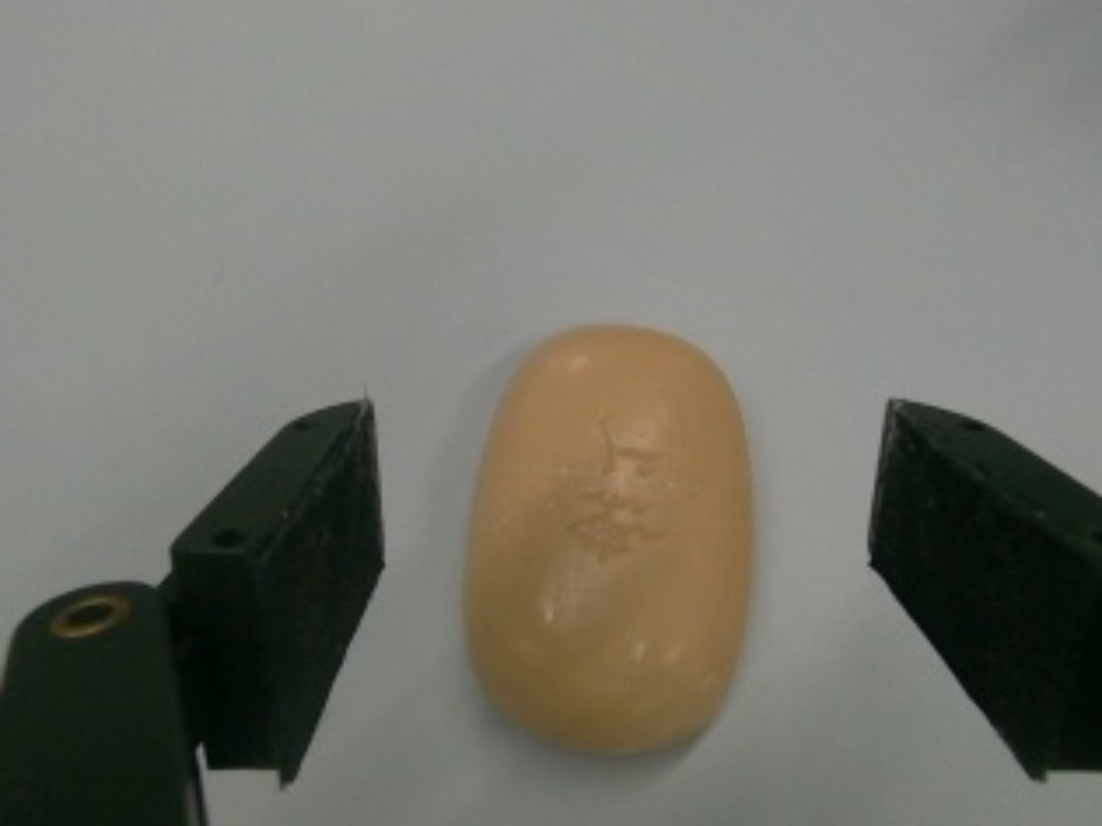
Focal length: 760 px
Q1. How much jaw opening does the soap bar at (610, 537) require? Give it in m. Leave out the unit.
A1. 0.055

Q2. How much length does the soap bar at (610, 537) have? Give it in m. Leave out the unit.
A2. 0.087

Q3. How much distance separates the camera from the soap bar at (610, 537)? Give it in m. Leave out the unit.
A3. 0.146

